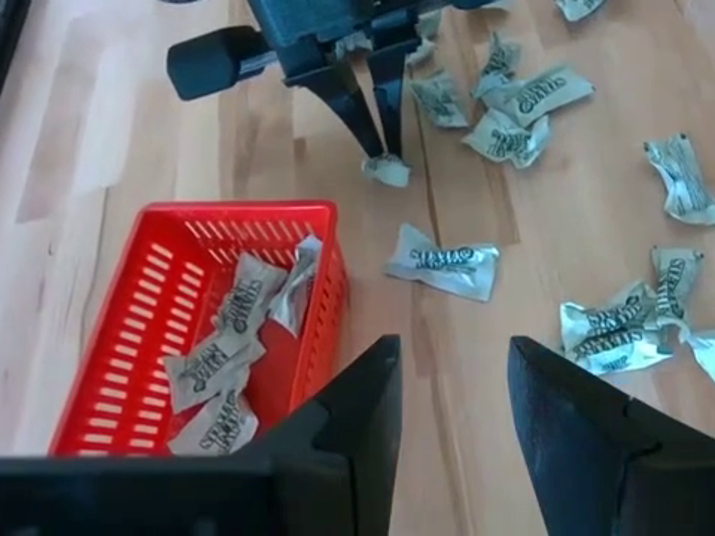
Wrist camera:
Query: Lateral offset, tool tip to the red basket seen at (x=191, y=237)?
Result: left: 13.4 centimeters
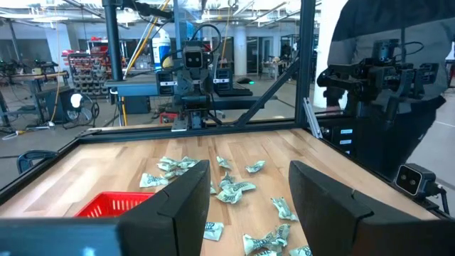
Query: Lateral offset, tool tip to the red basket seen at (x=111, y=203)?
Result: left: 18.2 centimeters
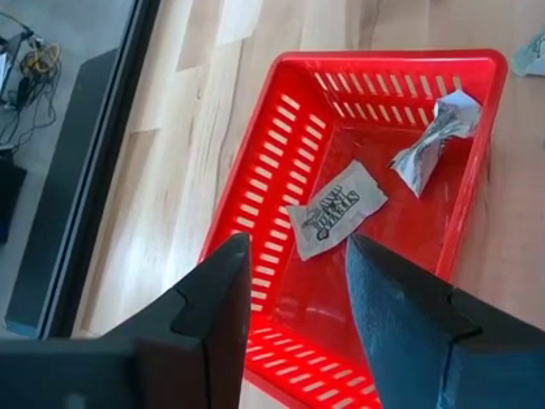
Query: Lateral offset, tool tip to the red basket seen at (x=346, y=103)?
Result: right: 3.5 centimeters
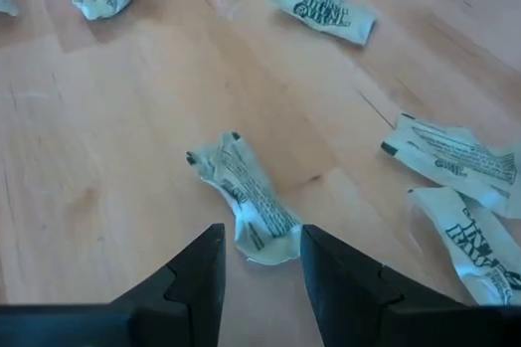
Query: Lateral offset, tool tip to the crinkled packet seen at (x=225, y=163)?
Result: left: 1.4 centimeters
